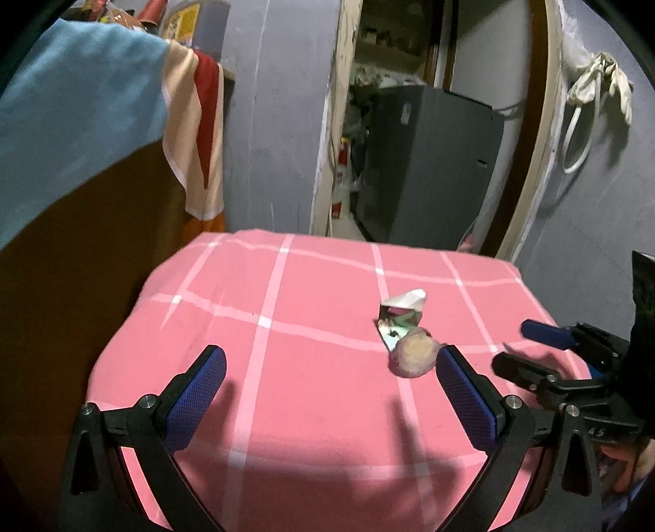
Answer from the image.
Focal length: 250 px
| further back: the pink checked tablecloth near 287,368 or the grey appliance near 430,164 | grey appliance |
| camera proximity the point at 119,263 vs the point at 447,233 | point at 119,263 |
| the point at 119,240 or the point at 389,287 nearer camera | point at 119,240 |
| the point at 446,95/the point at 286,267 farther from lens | point at 446,95 |
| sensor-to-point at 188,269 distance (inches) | 8 |
